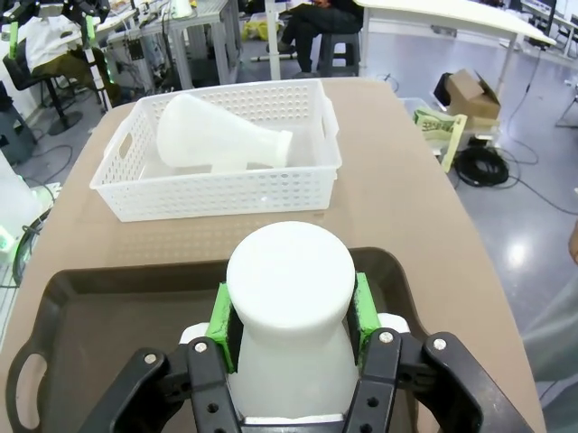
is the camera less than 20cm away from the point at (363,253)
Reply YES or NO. NO
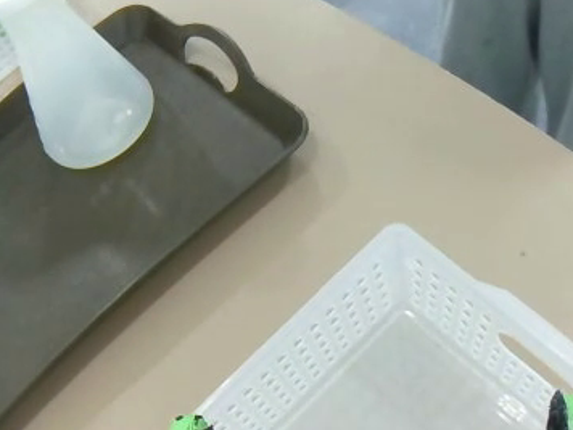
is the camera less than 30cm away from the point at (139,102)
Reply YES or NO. NO
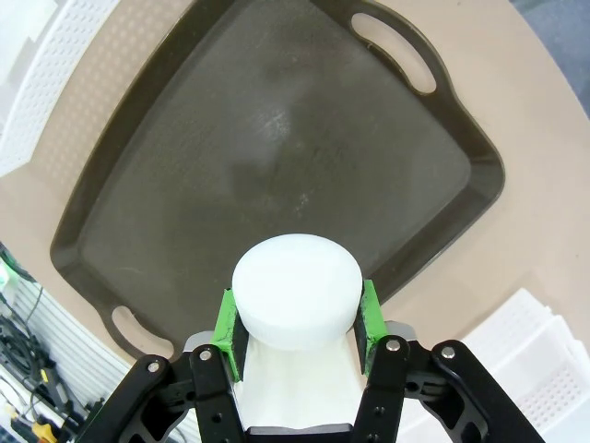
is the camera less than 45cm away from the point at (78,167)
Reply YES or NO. YES
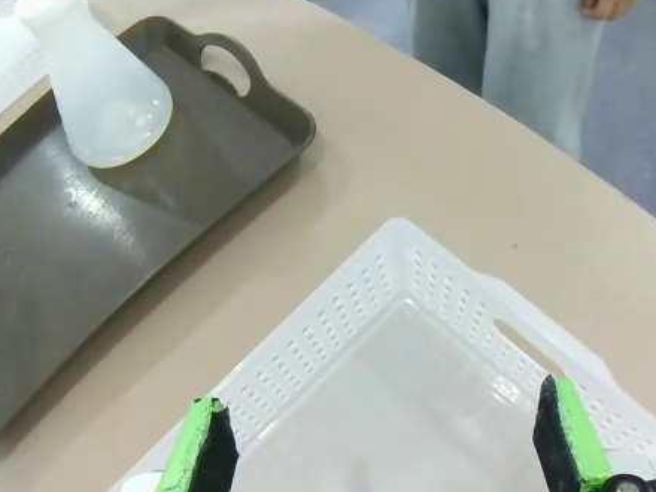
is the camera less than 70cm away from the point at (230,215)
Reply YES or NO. YES
